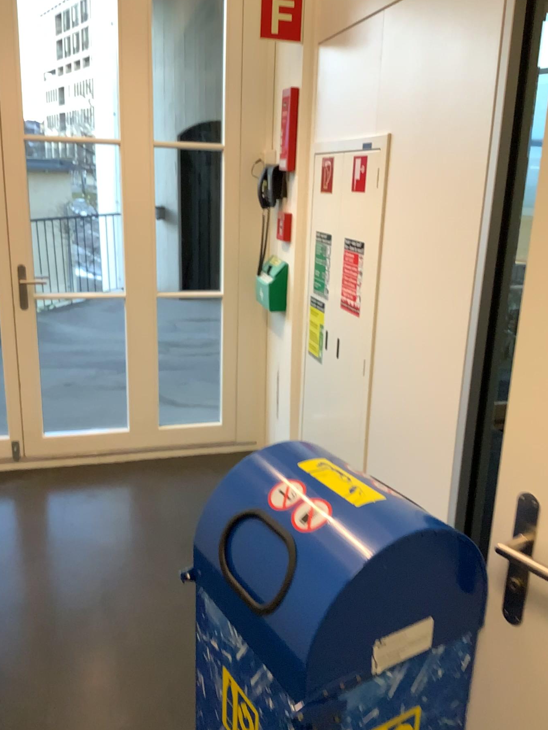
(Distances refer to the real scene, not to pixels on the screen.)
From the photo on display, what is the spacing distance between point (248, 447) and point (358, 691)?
113 inches

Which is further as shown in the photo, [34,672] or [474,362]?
[34,672]

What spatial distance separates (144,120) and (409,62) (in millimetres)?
1688

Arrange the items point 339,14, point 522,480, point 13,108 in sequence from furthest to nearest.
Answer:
point 13,108 → point 339,14 → point 522,480

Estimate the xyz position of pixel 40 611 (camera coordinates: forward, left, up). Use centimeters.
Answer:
(240, 85, -90)

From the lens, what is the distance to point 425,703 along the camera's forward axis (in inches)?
42.7

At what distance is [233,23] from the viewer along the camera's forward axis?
130 inches

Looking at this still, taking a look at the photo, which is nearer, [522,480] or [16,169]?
[522,480]

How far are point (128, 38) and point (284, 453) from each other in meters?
2.74

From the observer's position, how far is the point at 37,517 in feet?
10.0

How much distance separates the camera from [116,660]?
2187 millimetres

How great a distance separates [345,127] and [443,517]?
5.00ft

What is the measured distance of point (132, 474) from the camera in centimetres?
355

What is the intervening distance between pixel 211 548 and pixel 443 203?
1.22 m

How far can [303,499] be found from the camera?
1.08 m

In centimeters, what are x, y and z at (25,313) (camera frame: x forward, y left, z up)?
(340, 129, 27)

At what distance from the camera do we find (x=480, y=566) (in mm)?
1188

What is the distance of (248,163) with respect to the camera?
3487mm

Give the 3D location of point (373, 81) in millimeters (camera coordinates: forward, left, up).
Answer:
(2287, -351, 1003)

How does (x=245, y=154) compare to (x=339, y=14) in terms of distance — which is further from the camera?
(x=245, y=154)

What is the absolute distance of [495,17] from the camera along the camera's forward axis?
158 centimetres

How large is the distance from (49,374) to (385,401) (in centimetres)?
335

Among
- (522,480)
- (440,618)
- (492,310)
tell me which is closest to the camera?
(522,480)
